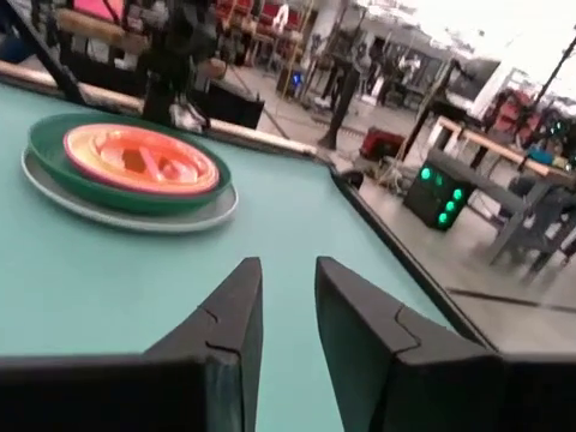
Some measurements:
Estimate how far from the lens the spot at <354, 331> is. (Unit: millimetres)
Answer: 82
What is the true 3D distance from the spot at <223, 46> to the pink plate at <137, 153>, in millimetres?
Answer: 187
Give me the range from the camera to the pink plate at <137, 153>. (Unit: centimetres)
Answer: 50.7
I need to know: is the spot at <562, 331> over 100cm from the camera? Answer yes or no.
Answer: Yes.
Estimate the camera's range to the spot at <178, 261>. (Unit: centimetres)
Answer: 37.3
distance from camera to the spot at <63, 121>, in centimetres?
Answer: 49.3
